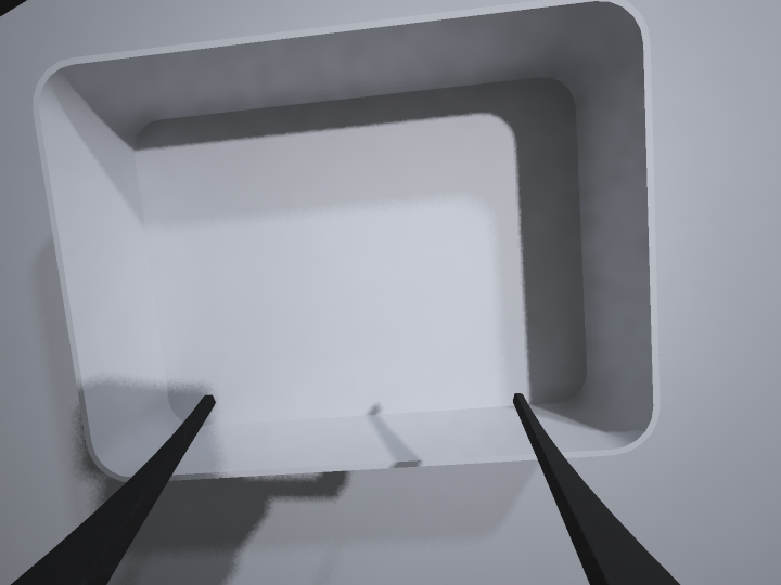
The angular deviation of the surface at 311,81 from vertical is 0 deg.
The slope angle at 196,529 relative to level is 0 deg.
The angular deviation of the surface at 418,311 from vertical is 90 deg.
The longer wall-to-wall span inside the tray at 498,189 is 25 cm.
